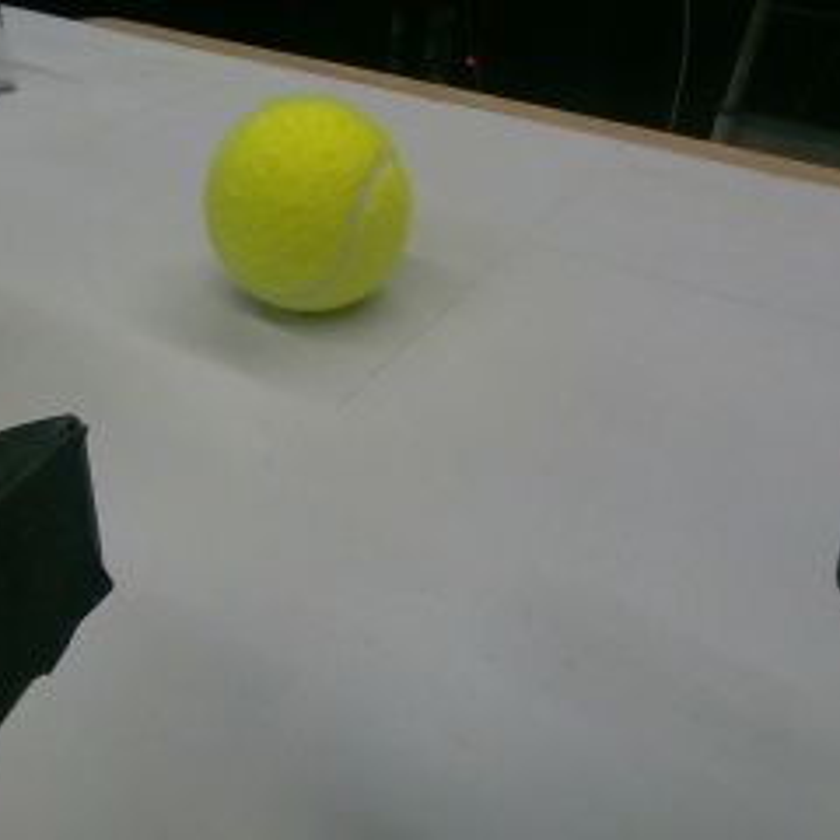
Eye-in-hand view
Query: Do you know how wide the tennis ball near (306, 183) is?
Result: Approximately 62 mm.
